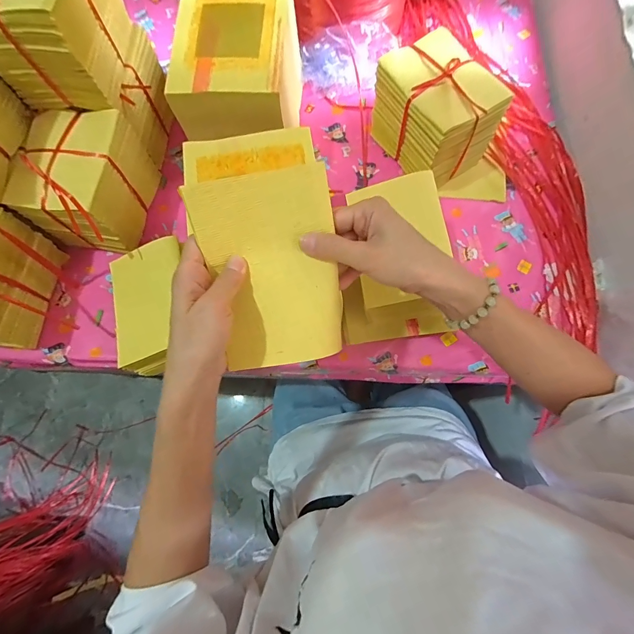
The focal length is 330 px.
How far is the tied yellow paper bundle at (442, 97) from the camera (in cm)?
52.6
